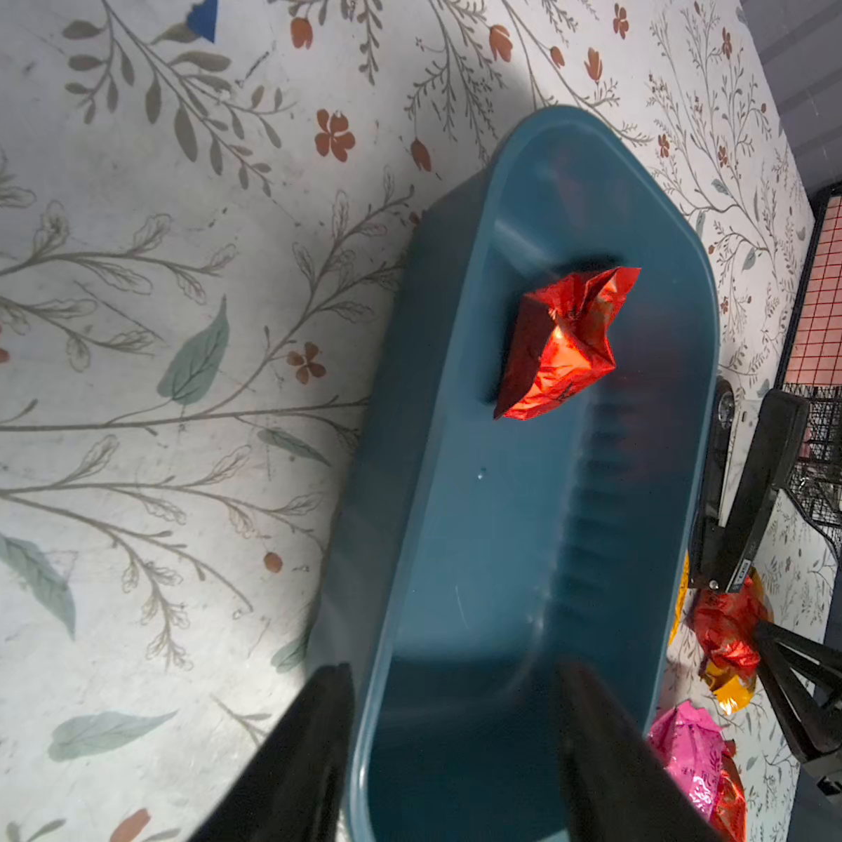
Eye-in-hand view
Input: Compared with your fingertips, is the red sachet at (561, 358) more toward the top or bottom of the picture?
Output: top
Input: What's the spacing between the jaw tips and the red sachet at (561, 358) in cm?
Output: 14.2cm
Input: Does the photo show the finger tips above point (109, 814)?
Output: yes
